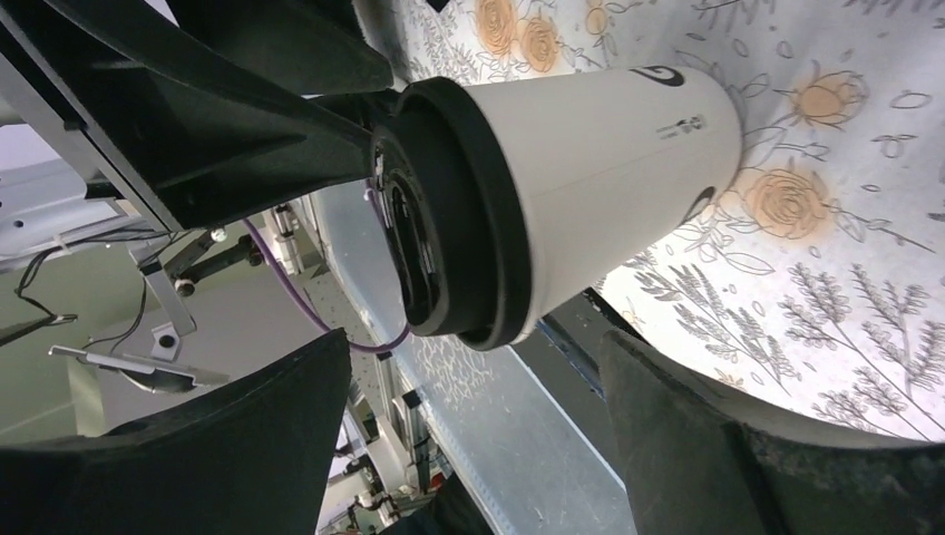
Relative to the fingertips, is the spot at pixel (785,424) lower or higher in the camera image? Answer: The spot at pixel (785,424) is lower in the camera image.
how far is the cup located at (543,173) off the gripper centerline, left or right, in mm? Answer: 18 mm to the right, roughly.
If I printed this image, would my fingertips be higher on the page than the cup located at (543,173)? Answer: No.
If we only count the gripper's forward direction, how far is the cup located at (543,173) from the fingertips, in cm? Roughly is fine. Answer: The cup located at (543,173): 2 cm.
